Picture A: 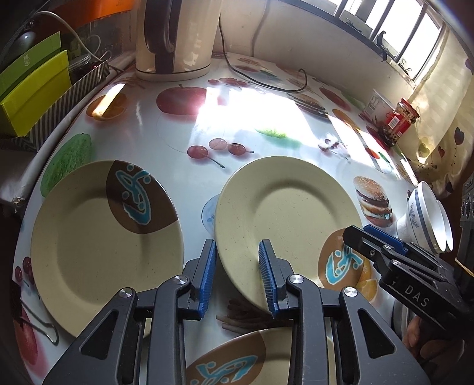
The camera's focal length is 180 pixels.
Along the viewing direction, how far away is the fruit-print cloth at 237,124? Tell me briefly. Approximately 8.3 in.
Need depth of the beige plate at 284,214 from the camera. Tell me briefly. Roughly 6.1 in from the viewpoint.
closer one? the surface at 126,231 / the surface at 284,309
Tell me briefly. It looks like the surface at 284,309 is nearer.
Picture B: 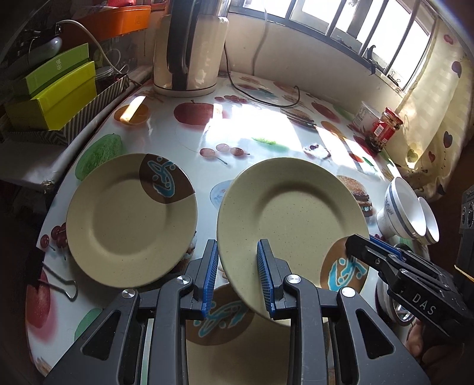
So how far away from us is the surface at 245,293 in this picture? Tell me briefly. Close to 4.1 in.
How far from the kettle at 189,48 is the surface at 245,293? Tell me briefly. Roughly 14.0 in in a straight line.
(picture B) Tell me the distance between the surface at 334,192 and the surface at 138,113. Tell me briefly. approx 12.6 in
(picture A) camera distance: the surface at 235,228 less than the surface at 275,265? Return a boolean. False
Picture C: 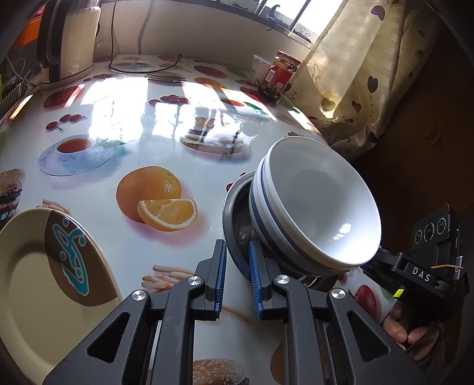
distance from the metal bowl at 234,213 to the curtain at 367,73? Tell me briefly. 28.2 in or so.
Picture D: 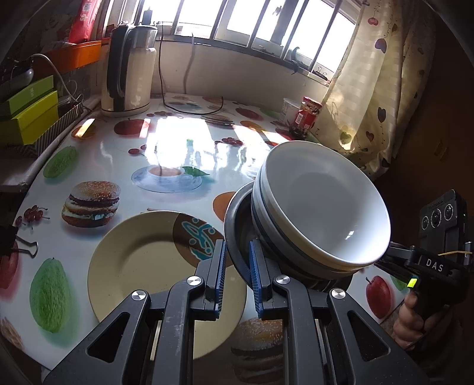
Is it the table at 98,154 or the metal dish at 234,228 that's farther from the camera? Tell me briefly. The farther one is the table.
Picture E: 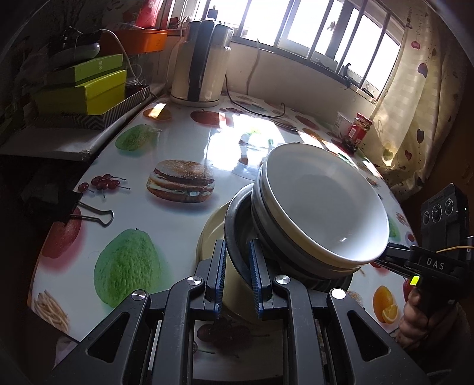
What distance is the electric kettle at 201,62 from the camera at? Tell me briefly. About 11.6 in from the camera.
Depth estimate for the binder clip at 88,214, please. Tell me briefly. Somewhere near 6.8 in.
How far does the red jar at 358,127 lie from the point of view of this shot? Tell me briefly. About 18.3 in.
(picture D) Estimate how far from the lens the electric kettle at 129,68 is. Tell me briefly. 11.0 in from the camera.
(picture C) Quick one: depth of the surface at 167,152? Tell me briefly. Its depth is about 7.7 in.
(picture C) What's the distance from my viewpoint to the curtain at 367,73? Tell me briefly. I'd say 16.1 in.
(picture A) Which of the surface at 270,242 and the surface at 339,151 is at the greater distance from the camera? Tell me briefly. The surface at 339,151 lies farther out.
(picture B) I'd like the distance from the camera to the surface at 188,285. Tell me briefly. Estimated at 2.9 in.
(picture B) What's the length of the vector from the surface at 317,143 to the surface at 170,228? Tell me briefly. They're about 12.1 in apart.
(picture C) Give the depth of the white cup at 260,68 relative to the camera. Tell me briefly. Around 16.0 in.
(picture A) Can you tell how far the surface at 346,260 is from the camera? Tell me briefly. 5.5 in.
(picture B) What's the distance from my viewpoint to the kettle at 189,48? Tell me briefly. 9.0 in or so.
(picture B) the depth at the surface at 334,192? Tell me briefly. Roughly 6.4 in.
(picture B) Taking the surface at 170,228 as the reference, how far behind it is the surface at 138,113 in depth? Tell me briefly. The surface at 138,113 is farther by 3.9 in.
